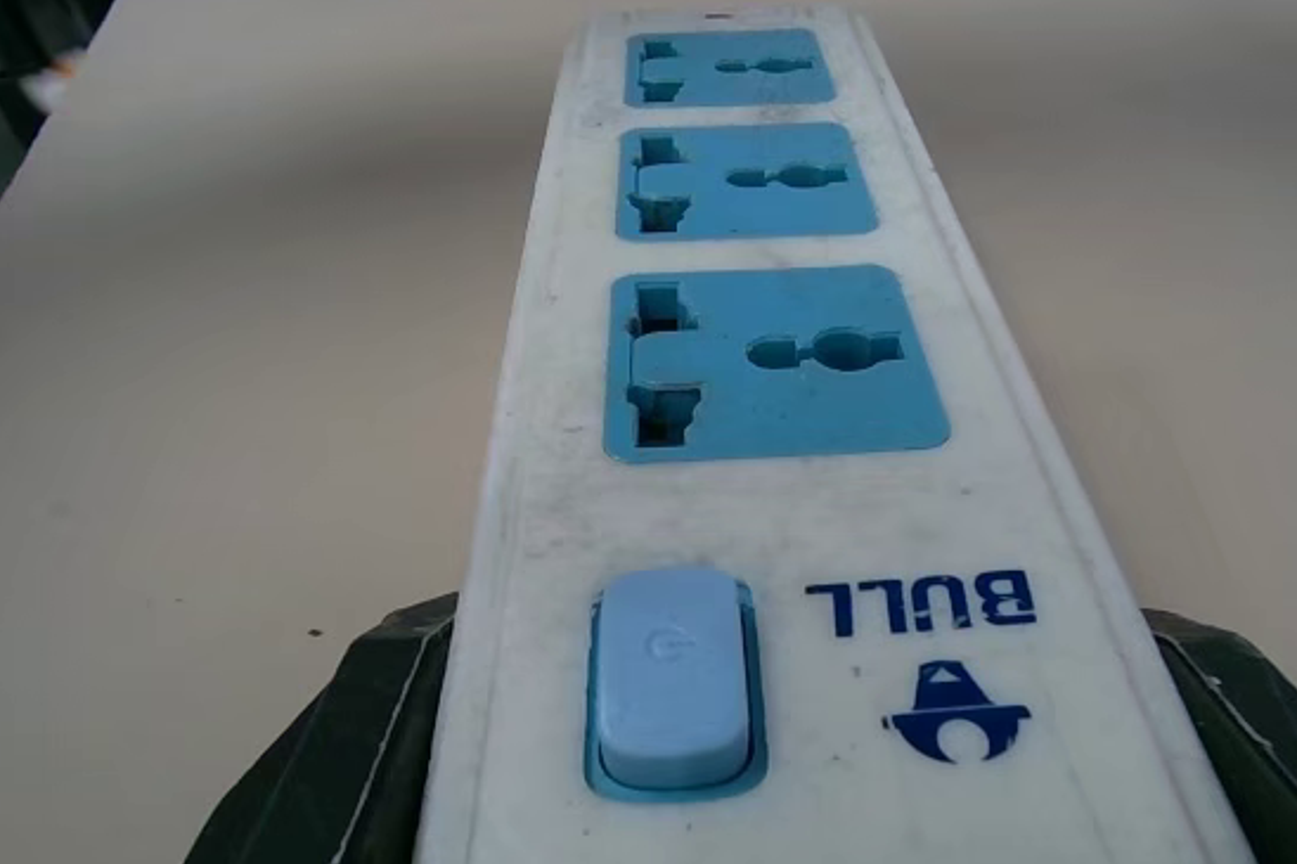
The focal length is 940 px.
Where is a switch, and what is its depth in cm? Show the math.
Location: (670, 720)
Edge pixels: (672, 569), (672, 789)
Apparent size = 789 - 569 = 220 px
Real size: about 1.6 cm
Distance = focal length * real size / apparent size = 940 * 1.6 / 220 = 6.8 cm
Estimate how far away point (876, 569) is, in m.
0.074
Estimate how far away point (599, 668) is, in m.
0.066
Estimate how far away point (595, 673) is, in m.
0.067
